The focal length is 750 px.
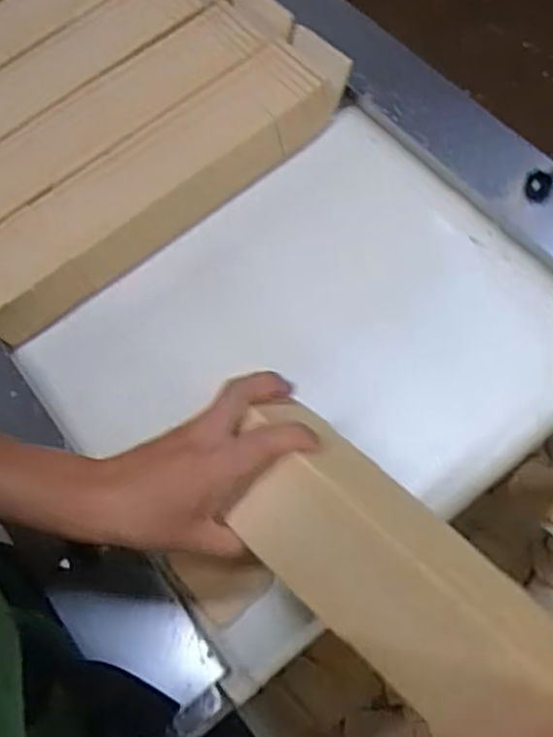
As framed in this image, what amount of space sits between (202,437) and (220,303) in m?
0.274

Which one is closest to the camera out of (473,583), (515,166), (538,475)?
(473,583)

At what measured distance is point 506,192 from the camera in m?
0.641

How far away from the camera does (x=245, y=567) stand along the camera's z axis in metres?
0.567

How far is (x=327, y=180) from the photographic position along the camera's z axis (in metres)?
0.684

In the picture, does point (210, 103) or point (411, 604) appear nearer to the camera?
point (411, 604)

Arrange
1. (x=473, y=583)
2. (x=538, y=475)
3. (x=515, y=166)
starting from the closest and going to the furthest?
(x=473, y=583), (x=515, y=166), (x=538, y=475)

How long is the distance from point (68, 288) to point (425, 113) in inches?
14.23

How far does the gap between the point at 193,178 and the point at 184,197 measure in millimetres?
19

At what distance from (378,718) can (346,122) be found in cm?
88.4

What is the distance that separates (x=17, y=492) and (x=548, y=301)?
16.98 inches

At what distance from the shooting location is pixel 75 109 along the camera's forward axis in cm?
70.8

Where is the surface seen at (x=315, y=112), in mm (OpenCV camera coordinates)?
(36, -231, 669)

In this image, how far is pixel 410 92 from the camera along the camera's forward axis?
704mm

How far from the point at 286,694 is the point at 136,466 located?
0.754 meters

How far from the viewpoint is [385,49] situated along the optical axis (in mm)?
726

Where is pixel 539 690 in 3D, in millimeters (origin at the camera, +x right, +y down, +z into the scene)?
(138, 169, 397)

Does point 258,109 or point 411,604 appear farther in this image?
point 258,109

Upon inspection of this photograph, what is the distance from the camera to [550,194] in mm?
637

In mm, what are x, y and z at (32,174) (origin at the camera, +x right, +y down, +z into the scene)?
(-219, -175, 678)

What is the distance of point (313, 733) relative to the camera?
3.651 feet

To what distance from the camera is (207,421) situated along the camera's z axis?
1.543 ft
